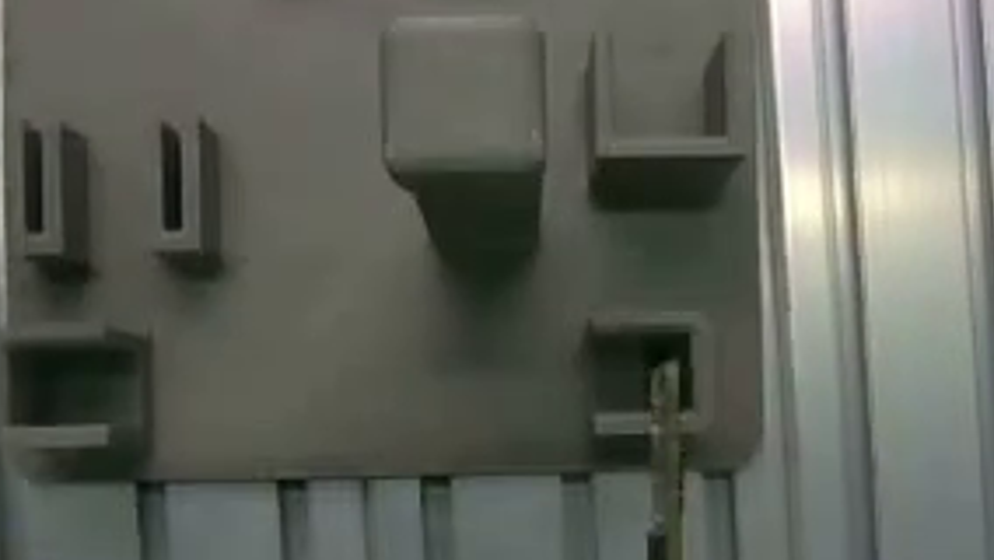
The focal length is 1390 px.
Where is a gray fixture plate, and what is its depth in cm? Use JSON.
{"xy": [327, 351], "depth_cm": 38.2}
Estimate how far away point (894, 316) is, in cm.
39.4
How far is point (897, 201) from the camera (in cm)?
39.5
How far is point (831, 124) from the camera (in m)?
0.395
